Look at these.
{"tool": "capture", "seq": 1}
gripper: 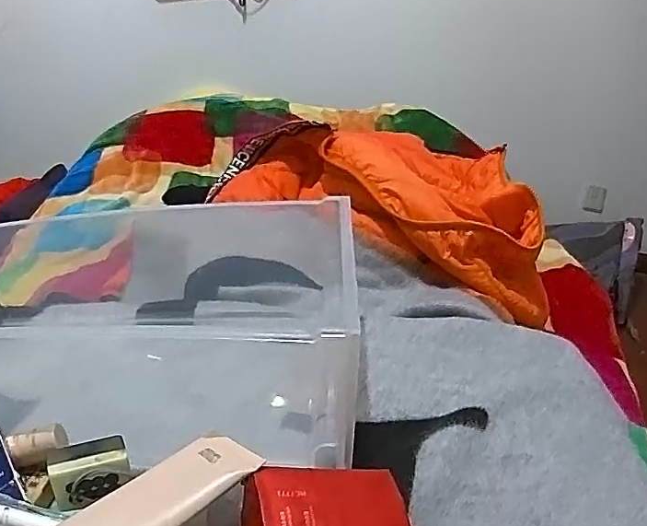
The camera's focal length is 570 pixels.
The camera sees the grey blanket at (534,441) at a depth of 25.1 centimeters.
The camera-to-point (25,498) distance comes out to 18.4 centimeters.
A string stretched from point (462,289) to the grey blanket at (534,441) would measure 27.2 centimeters.
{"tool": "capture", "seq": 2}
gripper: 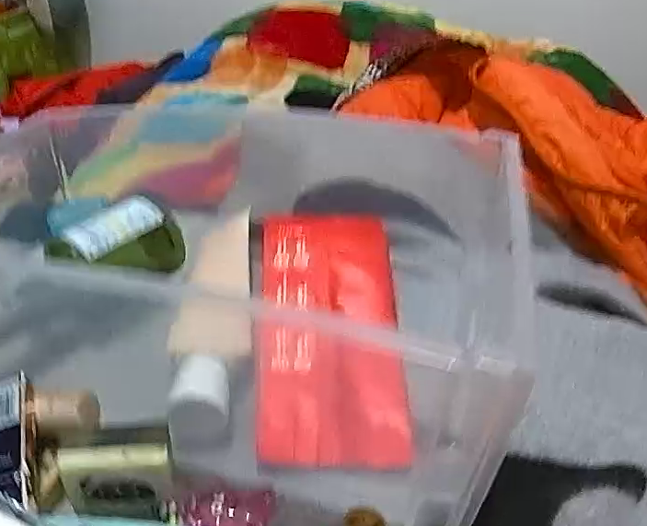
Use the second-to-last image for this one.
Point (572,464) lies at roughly 24.0 centimeters from the camera.
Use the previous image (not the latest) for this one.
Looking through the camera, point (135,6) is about 163.2 centimeters away.
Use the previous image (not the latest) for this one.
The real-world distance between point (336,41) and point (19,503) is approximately 173.2 centimeters.
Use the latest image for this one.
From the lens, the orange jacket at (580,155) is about 43.5 centimeters away.
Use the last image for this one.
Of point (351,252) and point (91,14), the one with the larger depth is point (91,14).
